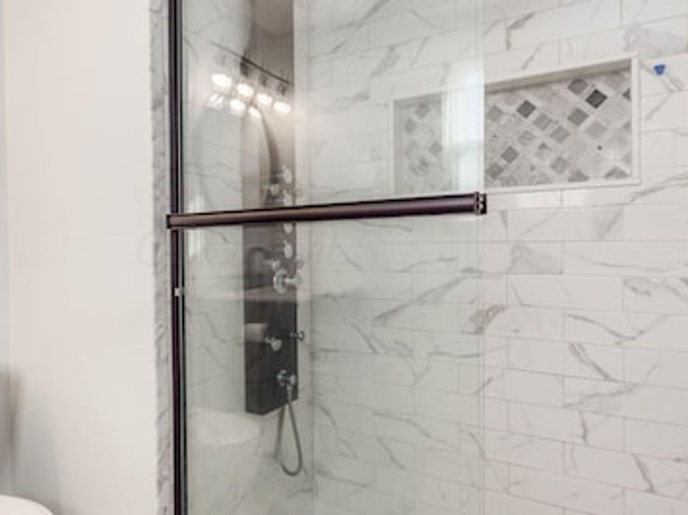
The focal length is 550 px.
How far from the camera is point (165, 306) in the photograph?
1485mm

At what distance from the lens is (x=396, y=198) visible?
1.21 metres

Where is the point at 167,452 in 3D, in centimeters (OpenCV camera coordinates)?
(-50, 55, 149)

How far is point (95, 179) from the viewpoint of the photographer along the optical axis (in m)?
1.54

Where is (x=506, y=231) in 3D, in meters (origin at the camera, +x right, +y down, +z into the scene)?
(0.53, -0.09, 1.96)

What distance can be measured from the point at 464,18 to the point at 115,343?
123 cm

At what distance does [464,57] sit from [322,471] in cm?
108

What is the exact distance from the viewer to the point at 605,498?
1.86 metres

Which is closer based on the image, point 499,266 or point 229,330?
point 229,330

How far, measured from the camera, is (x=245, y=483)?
62.6 inches

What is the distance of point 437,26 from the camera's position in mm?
1176

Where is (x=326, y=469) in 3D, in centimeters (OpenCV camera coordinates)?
(-6, 57, 149)

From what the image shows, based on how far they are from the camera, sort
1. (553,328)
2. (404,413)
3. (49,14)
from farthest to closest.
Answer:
(553,328) → (49,14) → (404,413)

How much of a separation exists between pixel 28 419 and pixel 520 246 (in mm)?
1755

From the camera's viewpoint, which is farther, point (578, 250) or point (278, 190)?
point (578, 250)

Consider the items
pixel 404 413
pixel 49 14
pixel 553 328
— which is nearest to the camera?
pixel 404 413

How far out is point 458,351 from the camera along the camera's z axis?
128 cm

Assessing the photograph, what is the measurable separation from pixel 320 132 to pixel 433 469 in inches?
33.2

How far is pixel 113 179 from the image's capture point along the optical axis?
59.4 inches

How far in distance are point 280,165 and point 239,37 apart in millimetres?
406

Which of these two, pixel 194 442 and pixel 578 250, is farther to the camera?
pixel 578 250

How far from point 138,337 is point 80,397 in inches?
13.1

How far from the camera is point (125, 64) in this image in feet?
4.82
